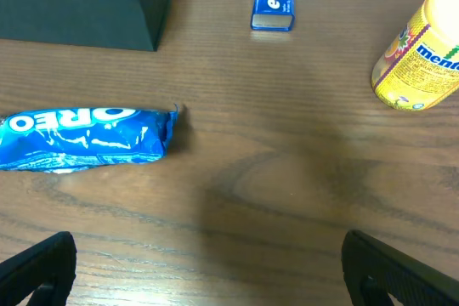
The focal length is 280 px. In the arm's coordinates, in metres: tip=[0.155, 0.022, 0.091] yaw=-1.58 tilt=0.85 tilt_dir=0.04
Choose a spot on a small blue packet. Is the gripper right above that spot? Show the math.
Small blue packet: at (272, 18)
Spot straight below the gripper: (212, 264)
Error right in the image ≈ 0.055 m
Error up in the image ≈ 0.208 m
Image right, in the arm's axes = (cos(yaw), sin(yaw)) = (cos(-1.58), sin(-1.58)) = (-0.009, -1.000)
Image up, in the arm's axes = (-sin(yaw), cos(yaw)) = (1.000, -0.009)
Move = error right × image right + error up × image up = 0.055 × (-0.009, -1.000) + 0.208 × (1.000, -0.009) = (0.208, -0.057) m
Target = tip + move = (0.155, 0.022) + (0.208, -0.057) = (0.363, -0.035) m
Distance to move = √(0.208² + (-0.057)²) = 0.216 m
Lined up (within 0.02 m)? 0.216 ≥ 0.02, so no
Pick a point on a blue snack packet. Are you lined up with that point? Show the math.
Blue snack packet: at (65, 140)
Spot straight below the gripper: (212, 264)
Error right in the image ≈ -0.098 m
Error up in the image ≈ 0.073 m
Image right, in the arm's axes = (cos(yaw), sin(yaw)) = (cos(-1.58), sin(-1.58)) = (-0.009, -1.000)
Image up, in the arm's axes = (-sin(yaw), cos(yaw)) = (1.000, -0.009)
Move = error right × image right + error up × image up = -0.098 × (-0.009, -1.000) + 0.073 × (1.000, -0.009) = (0.074, 0.097) m
Target = tip + move = (0.155, 0.022) + (0.074, 0.097) = (0.229, 0.119) m
Distance to move = √(0.074² + 0.097²) = 0.122 m
Lined up (within 0.02 m)? 0.122 ≥ 0.02, so no
